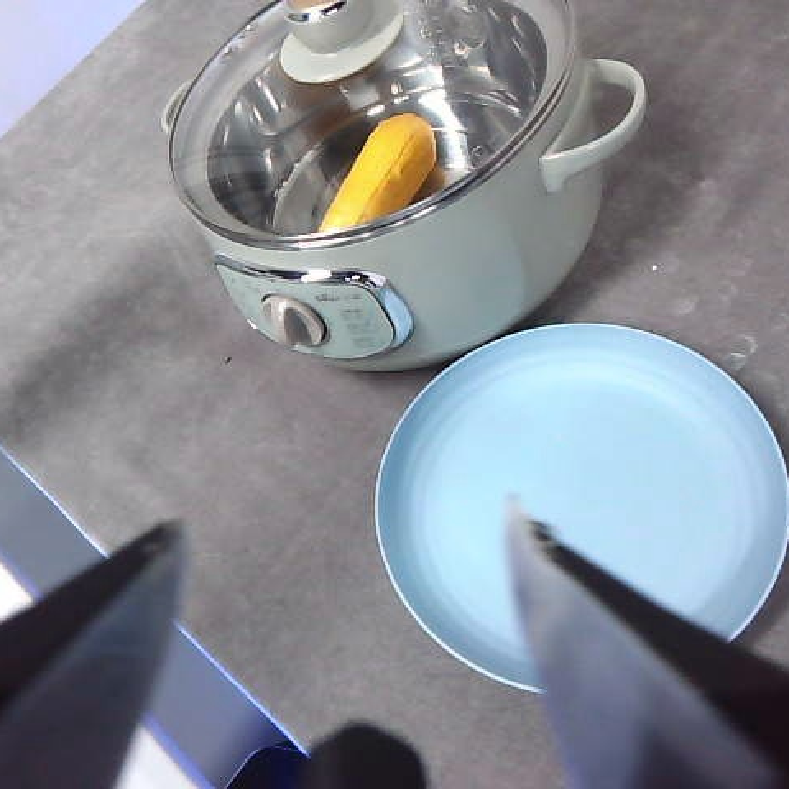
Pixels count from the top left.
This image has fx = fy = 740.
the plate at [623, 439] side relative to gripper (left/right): right
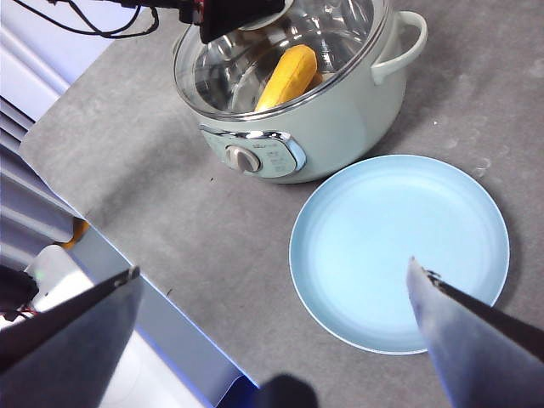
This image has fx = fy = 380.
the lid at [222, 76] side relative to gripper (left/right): left
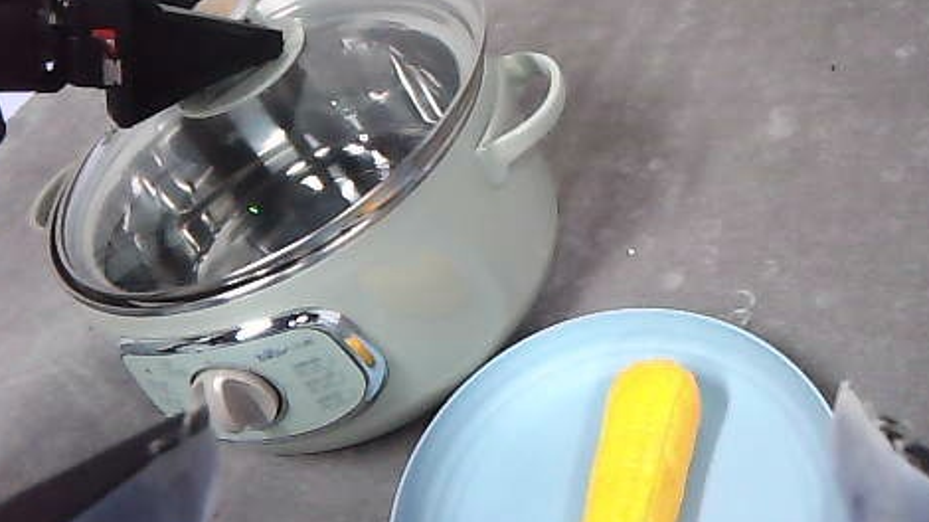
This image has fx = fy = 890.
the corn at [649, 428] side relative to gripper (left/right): right
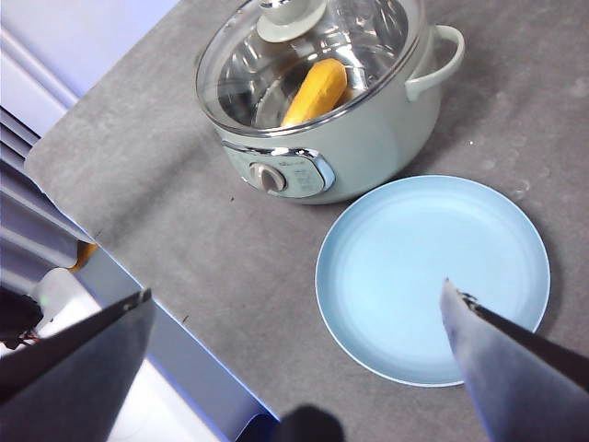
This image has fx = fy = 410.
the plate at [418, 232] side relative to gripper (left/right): right
